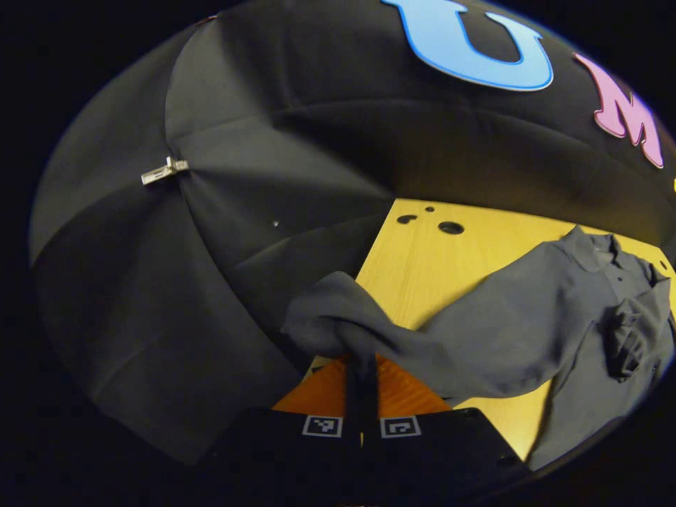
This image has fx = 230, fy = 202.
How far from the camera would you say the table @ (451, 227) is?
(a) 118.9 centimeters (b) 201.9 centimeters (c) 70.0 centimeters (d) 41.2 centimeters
(d) 41.2 centimeters
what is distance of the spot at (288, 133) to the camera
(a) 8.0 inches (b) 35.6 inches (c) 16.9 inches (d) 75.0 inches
(c) 16.9 inches
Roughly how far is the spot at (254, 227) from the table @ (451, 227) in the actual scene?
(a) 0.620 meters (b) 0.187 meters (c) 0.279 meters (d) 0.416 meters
(d) 0.416 meters
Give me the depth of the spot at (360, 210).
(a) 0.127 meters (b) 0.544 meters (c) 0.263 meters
(b) 0.544 meters
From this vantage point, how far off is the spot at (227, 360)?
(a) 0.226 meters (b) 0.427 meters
(b) 0.427 meters
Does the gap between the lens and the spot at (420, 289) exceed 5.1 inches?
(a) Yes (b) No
(a) Yes
